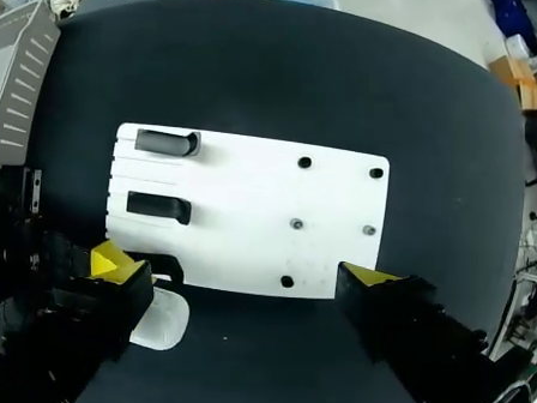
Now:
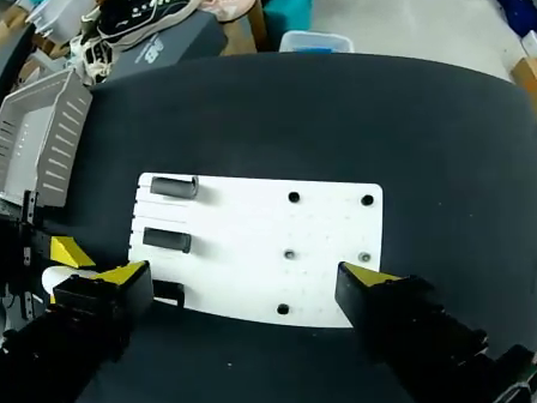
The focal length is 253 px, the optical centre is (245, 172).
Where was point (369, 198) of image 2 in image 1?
[379, 171]
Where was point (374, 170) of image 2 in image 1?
[381, 143]
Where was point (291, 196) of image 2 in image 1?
[302, 161]
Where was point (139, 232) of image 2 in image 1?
[120, 195]
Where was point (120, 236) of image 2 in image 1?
[95, 200]
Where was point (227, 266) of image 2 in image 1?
[226, 236]
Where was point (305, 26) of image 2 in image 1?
out of view
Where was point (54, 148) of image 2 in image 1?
[13, 94]
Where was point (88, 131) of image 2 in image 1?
[53, 73]
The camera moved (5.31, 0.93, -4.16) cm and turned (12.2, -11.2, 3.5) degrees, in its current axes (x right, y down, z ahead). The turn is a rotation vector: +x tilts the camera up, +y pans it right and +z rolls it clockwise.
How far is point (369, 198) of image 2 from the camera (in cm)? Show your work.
Match in image 1: (379, 171)
Lens distortion: too large to triangulate
Depth ≈ 24.4 cm
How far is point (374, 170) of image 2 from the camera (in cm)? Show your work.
Match in image 1: (381, 143)
Lens distortion: too large to triangulate
Depth ≈ 26.5 cm
